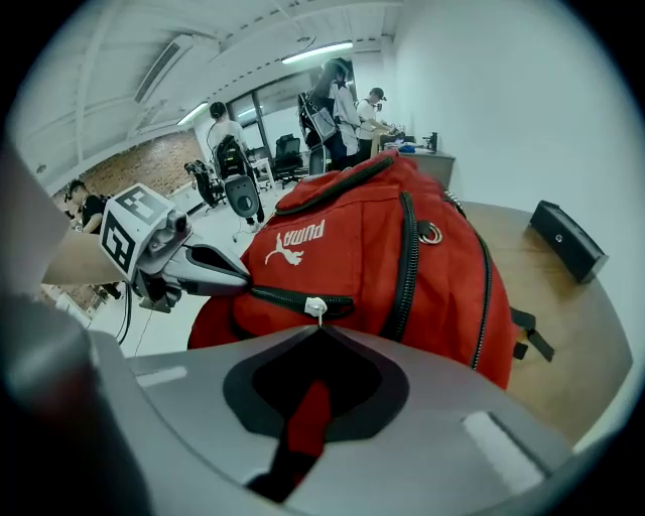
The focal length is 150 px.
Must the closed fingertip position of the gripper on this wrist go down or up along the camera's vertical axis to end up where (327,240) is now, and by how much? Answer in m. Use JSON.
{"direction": "up", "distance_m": 0.068}

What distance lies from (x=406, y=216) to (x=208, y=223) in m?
3.472

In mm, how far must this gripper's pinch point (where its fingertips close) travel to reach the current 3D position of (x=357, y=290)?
49

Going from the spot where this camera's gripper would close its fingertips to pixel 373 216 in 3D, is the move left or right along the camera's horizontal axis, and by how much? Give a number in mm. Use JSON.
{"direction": "right", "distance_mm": 60}

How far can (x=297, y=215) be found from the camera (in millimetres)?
225

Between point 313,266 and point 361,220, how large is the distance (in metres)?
0.070

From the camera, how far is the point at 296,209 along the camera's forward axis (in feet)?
0.735

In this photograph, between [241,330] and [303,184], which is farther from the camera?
[303,184]

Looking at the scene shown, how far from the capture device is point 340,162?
3.674 feet

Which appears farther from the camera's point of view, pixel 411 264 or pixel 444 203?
pixel 444 203

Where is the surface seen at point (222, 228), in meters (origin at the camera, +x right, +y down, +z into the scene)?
(-1.695, -0.430, 2.279)

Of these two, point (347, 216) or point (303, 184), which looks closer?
point (347, 216)

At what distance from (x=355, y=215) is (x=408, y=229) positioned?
0.057 m

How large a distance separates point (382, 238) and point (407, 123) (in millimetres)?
2876

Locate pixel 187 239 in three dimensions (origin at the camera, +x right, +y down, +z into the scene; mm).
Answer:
(-177, -19, 161)

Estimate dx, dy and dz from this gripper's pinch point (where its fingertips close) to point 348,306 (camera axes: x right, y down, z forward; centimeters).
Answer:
(2.9, -0.7, 2.1)

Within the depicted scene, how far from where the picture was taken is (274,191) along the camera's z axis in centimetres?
296.8

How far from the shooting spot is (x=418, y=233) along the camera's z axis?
5.09 inches

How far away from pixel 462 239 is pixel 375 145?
110.08 inches

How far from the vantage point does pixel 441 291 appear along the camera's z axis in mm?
100

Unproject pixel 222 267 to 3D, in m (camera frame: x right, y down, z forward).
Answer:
(-0.131, 0.018, 0.177)

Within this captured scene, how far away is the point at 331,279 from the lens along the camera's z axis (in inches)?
5.68

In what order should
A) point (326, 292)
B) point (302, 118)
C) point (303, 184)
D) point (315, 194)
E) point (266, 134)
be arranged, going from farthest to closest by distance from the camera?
point (266, 134) > point (302, 118) > point (303, 184) > point (315, 194) > point (326, 292)

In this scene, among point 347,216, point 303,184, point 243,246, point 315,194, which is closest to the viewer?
point 347,216

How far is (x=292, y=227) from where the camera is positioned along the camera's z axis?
20.4 centimetres

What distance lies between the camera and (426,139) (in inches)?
44.47

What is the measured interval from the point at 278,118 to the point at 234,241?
3.417m
